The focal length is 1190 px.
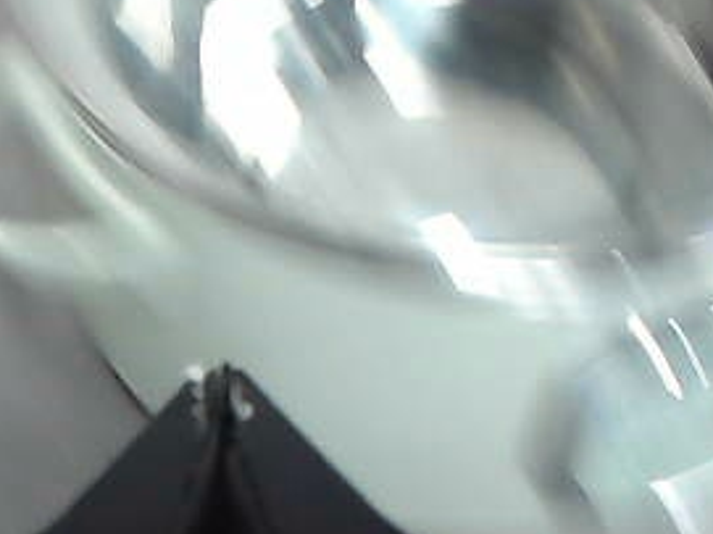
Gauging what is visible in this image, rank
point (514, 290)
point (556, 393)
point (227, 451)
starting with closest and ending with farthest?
point (227, 451) → point (514, 290) → point (556, 393)

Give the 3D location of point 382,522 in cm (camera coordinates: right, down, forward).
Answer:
(0.2, 2.0, 9.8)

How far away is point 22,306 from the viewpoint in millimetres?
410

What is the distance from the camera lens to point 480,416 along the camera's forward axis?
308 millimetres

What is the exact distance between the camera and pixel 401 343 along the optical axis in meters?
0.282

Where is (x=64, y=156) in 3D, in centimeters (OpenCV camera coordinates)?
(-7.4, -2.8, 29.5)

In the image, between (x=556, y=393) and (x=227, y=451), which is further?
(x=556, y=393)

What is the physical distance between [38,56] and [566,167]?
0.217 m

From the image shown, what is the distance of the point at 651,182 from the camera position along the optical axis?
0.420m

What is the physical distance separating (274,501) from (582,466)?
252 millimetres

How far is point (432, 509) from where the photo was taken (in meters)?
0.356

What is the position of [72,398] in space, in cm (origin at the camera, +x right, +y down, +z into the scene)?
(-9.3, 4.4, 39.0)

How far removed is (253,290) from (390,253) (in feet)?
0.112

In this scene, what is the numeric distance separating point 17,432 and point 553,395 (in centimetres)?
17.8

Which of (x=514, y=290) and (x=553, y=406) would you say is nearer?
(x=514, y=290)

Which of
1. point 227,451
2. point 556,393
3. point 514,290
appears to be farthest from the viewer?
point 556,393

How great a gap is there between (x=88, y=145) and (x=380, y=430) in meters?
0.105

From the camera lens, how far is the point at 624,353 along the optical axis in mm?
292

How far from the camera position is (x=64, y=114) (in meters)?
0.291

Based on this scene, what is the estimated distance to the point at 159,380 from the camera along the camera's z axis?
0.336 meters

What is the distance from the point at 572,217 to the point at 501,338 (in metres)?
0.156

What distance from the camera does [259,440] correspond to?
0.366 feet
